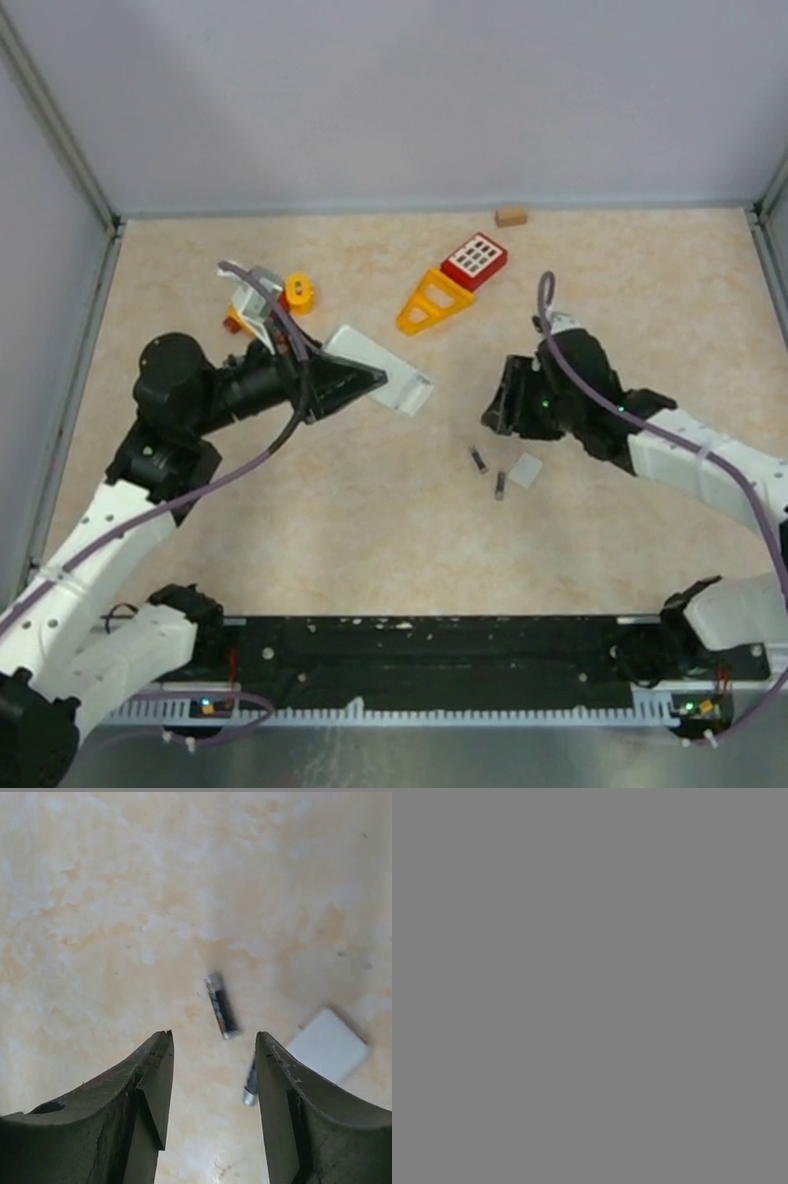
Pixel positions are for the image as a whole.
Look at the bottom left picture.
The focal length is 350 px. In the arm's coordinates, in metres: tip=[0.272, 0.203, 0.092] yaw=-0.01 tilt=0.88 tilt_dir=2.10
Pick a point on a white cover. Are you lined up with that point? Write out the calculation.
White cover: pixel (326, 1046)
Spot straight below the gripper: (282, 1007)
Error right in the image ≈ 0.027 m
Error up in the image ≈ -0.021 m
Image right, in the arm's axes = (cos(yaw), sin(yaw)) = (cos(-0.01), sin(-0.01)) = (1.000, -0.010)
Image up, in the arm's axes = (-sin(yaw), cos(yaw)) = (0.010, 1.000)
Move = error right × image right + error up × image up = 0.027 × (1.000, -0.010) + (-0.021) × (0.010, 1.000) = (0.027, -0.021) m
New position = tip + move = (0.272, 0.203) + (0.027, -0.021) = (0.299, 0.182) m
Distance to move = √(0.027² + (-0.021)²) = 0.034 m
Lined up (within 0.02 m)? 0.034 ≥ 0.02, so no
